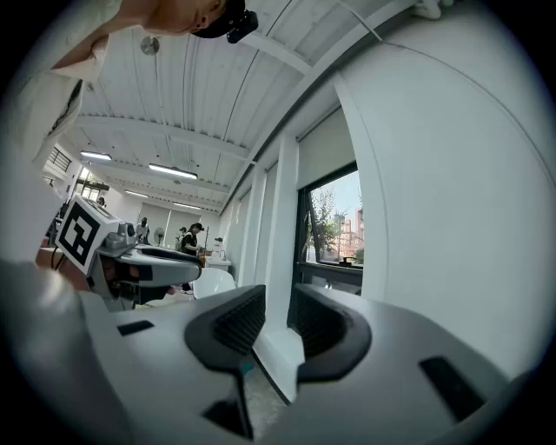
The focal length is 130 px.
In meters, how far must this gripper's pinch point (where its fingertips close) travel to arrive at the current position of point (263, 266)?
1.635

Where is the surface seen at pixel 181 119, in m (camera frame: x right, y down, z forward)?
(-1.495, -1.548, 1.446)

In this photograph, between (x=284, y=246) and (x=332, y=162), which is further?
(x=284, y=246)

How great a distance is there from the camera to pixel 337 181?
1.101 m

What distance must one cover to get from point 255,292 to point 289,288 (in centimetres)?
119.0

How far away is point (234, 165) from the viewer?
8.677 feet

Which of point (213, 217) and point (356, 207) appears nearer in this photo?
point (356, 207)

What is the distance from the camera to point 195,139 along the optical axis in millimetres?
1723

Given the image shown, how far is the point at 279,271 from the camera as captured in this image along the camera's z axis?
1101 mm

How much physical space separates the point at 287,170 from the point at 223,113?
130.9 cm

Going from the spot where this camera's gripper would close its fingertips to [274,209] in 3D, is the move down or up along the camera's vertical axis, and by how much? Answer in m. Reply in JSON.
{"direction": "up", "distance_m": 0.146}

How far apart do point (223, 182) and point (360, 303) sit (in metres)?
3.839

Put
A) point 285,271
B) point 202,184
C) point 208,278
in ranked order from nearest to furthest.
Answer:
point 285,271 < point 208,278 < point 202,184

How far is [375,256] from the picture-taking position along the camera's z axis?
0.420 m

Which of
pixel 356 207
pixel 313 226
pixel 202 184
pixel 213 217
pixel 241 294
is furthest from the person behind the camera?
pixel 213 217

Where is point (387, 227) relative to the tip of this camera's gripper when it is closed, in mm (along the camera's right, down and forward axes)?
(413, -25, 296)

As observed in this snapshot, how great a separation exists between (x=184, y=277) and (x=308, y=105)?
1588 mm

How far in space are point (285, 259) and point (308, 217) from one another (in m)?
0.499

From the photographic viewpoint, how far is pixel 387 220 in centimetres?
40.6

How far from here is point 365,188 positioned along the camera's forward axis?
0.508m

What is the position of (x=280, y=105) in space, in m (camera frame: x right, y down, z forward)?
(0.024, -1.360, 1.270)

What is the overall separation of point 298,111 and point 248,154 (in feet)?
4.055

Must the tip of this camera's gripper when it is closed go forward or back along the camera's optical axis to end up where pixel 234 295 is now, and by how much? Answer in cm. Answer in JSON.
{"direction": "back", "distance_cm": 2.4}

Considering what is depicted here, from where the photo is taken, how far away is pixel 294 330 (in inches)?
39.98

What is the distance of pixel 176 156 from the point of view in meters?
2.228

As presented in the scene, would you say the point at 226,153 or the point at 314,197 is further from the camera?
the point at 226,153

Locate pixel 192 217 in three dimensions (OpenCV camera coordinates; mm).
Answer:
(-3088, -77, 4242)
